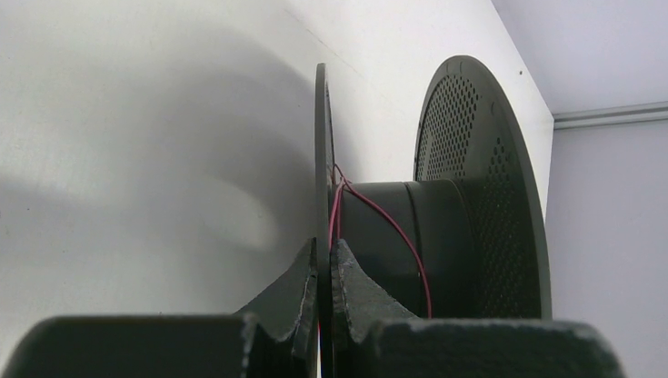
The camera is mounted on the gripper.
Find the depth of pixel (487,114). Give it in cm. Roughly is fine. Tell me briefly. I'd say 15 cm.
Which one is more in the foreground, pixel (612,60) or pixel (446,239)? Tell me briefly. Pixel (446,239), it seems.
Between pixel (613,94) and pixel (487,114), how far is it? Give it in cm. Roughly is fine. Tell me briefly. Roughly 75 cm.
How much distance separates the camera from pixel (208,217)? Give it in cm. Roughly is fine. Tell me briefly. Roughly 23 cm.
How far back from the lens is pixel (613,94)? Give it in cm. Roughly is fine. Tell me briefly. Its depth is about 73 cm.
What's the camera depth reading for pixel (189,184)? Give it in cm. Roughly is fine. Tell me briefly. 22 cm from the camera.
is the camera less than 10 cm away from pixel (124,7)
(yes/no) no
